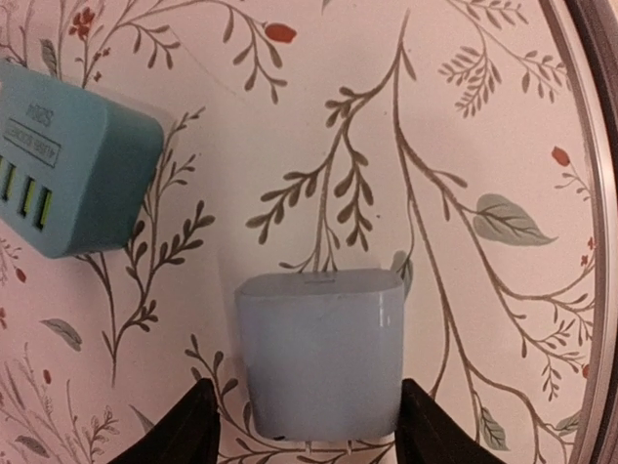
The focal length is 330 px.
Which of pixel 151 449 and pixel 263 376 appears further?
pixel 263 376

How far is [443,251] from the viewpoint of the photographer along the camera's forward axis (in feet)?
0.32

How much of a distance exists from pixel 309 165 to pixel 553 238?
0.283 feet

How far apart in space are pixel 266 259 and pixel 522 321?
9.0cm

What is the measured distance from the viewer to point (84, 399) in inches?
4.43

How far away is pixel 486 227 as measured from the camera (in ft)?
0.31

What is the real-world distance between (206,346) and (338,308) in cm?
5.6

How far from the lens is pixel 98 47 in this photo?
0.329 ft

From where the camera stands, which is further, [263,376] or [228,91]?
[228,91]

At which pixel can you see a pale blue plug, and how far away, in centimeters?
[322,355], 7.4 centimeters

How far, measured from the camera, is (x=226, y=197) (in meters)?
0.10

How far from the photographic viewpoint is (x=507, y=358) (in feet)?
0.32

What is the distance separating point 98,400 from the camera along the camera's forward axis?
4.40 inches

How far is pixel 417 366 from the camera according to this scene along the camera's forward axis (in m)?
0.10

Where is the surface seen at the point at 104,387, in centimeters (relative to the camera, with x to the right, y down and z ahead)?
(-8.5, 6.5, 11.1)

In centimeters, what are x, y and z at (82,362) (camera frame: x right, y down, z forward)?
(-9.5, 5.6, 11.1)

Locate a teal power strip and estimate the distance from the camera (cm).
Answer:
(64,183), 7.3 cm

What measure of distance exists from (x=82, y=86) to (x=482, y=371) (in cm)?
18.3

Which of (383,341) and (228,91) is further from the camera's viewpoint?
(228,91)
